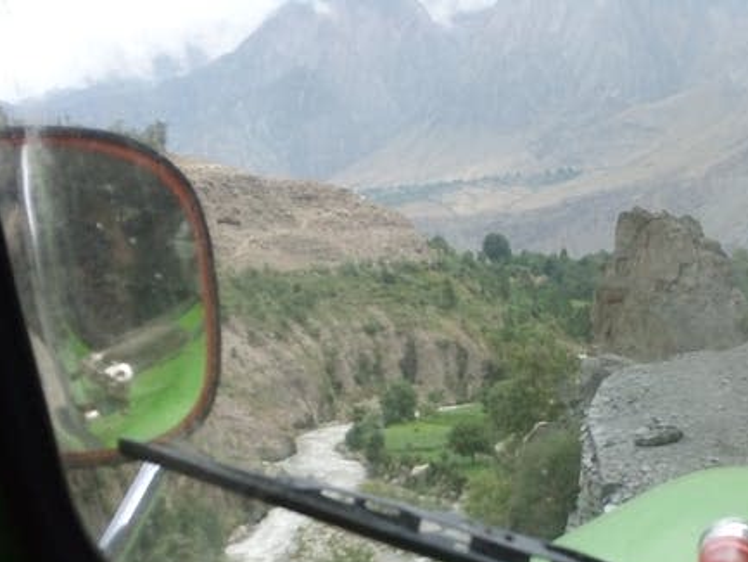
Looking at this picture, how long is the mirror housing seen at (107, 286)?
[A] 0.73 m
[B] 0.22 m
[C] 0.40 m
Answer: [B] 0.22 m
